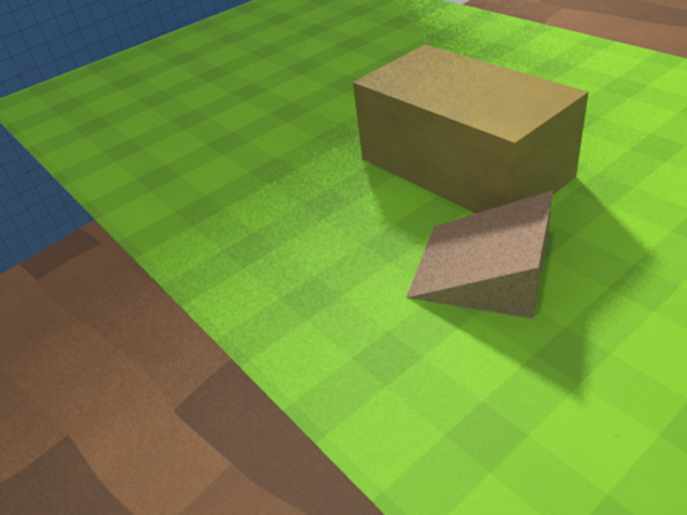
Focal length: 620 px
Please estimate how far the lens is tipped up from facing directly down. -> 49 deg
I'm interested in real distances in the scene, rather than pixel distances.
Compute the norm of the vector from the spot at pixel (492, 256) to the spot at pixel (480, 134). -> 2.4 in
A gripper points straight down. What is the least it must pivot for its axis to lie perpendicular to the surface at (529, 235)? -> 28 deg
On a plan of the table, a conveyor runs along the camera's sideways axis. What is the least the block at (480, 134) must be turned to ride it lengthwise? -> 48 deg
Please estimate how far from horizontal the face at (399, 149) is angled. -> 90 deg
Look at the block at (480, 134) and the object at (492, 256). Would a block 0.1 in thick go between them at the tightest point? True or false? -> true
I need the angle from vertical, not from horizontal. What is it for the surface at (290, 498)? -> 90 deg
